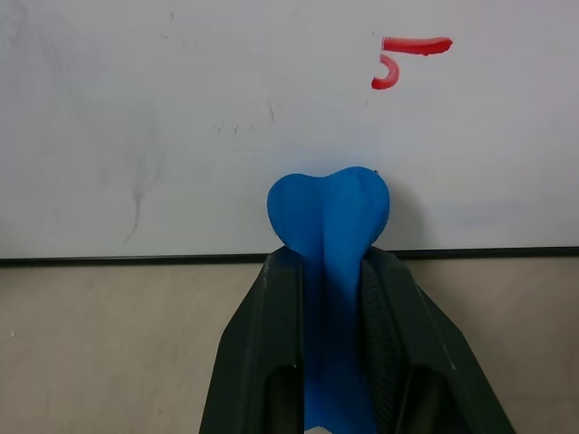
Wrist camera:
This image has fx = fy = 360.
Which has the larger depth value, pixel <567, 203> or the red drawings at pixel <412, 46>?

Pixel <567, 203>

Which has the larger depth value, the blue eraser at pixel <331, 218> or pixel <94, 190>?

Pixel <94, 190>

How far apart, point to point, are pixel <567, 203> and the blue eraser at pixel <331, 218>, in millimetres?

79 millimetres

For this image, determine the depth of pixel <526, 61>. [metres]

0.086 metres

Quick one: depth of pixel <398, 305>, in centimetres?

6.8 centimetres

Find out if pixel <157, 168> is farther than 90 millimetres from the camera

Yes

